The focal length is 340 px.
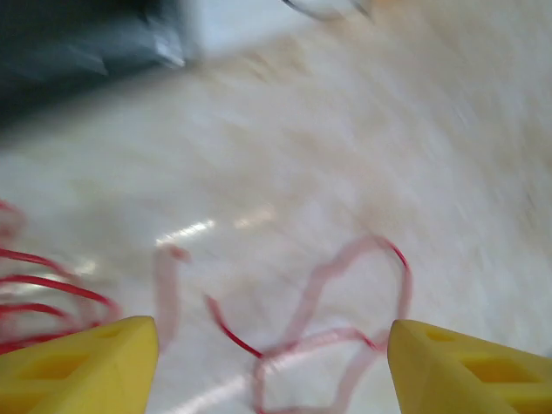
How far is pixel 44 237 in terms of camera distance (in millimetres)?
154

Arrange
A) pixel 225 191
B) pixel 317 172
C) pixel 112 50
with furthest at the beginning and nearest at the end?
1. pixel 317 172
2. pixel 225 191
3. pixel 112 50

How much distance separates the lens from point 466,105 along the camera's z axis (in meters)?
0.281

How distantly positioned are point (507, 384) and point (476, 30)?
0.326m

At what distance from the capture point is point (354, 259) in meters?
0.221

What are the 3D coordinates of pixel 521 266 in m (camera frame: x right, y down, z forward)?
(0.205, 0.050, 0.287)

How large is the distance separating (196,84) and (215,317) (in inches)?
5.03

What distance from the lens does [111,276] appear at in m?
0.164

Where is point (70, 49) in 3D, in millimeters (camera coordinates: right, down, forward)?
(-79, -60, 129)

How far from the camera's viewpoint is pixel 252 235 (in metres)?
0.195

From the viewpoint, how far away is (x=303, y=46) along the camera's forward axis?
0.222 metres

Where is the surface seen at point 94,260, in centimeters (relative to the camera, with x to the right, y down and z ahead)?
(-8.7, 2.5, 16.1)

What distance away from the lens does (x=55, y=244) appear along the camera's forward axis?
15.6 cm

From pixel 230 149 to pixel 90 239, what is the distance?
0.282 feet

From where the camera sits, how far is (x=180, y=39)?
15.0 cm

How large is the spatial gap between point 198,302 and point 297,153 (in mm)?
104

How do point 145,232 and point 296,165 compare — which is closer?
point 145,232

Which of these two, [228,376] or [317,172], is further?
[317,172]

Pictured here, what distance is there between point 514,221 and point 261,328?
238 mm

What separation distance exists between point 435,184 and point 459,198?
0.026 meters

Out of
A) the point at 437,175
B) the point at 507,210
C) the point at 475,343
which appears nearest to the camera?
the point at 475,343

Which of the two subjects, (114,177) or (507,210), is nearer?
(114,177)

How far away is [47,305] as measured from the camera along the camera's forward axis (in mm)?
151
